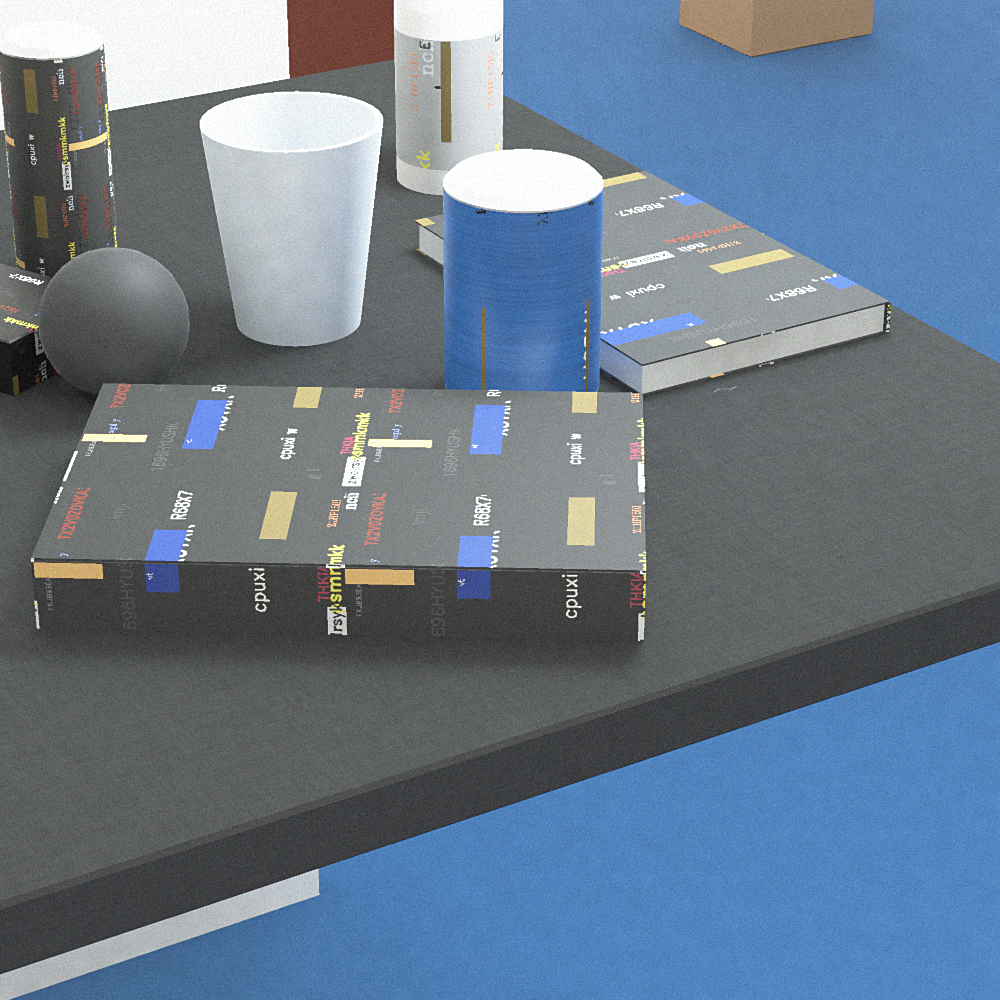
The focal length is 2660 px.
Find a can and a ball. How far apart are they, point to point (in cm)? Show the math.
Can: pixel (522, 272), depth: about 120.6 cm
Ball: pixel (113, 320), depth: about 122.2 cm
Difference in the image plane: about 18.9 cm
Depth difference = 122.2 - 120.6 = 1.6 cm
Straight-line distance = sqrt(difference in the image plane^2 + depth difference^2) = sqrt(18.9^2 + 1.6^2) = 19.0 cm
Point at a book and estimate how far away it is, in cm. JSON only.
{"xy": [704, 291], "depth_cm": 133.8}
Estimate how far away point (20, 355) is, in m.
1.26
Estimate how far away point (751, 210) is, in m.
3.76
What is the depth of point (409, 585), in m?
1.05
